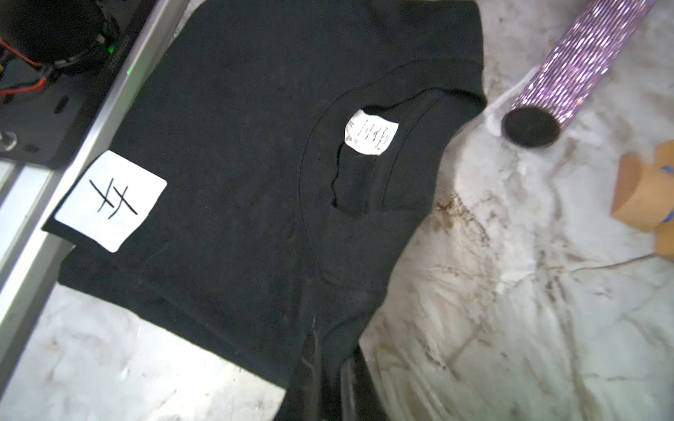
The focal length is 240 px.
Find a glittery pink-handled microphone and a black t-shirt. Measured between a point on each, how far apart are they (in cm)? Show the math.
Glittery pink-handled microphone: at (565, 81), depth ≈ 16.0 cm
Black t-shirt: at (258, 258), depth ≈ 14.5 cm
Offset in the image plane ≈ 23.2 cm
Depth offset = 16.0 - 14.5 = 1.5 cm
Total distance = sqrt(offset in the image plane^2 + depth offset^2) = sqrt(23.2^2 + 1.5^2) = 23.2 cm
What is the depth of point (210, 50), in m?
0.185
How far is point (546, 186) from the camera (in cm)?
17.5
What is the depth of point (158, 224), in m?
0.153
